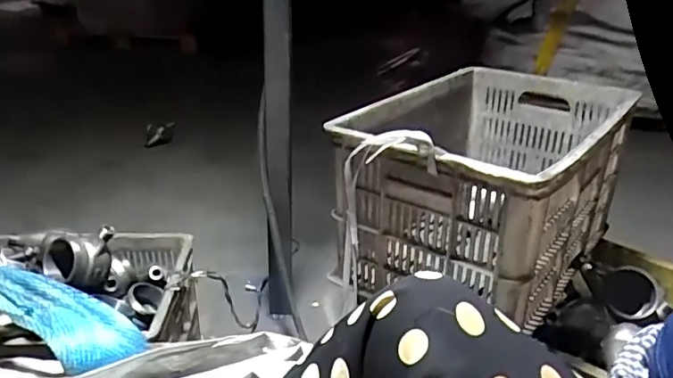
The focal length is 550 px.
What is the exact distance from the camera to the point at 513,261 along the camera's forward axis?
26.21 inches

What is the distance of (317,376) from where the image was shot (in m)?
0.483

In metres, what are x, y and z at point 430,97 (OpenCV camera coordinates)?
(0.165, -0.161, 0.963)

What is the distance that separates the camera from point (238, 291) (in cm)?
141.0

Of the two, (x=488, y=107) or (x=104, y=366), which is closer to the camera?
(x=104, y=366)

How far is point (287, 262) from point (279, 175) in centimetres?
20.1

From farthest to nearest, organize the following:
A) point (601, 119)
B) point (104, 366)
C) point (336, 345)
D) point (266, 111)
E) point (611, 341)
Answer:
point (266, 111)
point (601, 119)
point (611, 341)
point (104, 366)
point (336, 345)

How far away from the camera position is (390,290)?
44.1 centimetres

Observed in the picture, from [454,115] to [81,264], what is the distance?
70.8 cm

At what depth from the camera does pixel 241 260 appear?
1441 millimetres

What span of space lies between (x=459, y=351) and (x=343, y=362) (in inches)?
3.88

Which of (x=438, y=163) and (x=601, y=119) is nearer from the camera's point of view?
(x=438, y=163)

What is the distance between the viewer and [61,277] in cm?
89.4

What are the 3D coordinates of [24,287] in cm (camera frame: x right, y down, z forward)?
(-38.2, 12.1, 67.1)

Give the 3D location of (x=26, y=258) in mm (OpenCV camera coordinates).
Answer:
(-565, 128, 999)

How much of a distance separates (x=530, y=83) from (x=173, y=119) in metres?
1.716

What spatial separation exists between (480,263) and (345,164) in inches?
8.73

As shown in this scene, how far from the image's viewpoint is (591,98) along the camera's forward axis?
96.6 cm

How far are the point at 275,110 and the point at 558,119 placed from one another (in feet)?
1.725

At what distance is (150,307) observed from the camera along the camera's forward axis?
1.012 meters

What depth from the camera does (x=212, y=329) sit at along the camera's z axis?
1.258m

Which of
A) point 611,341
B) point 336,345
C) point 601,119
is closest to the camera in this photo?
point 336,345
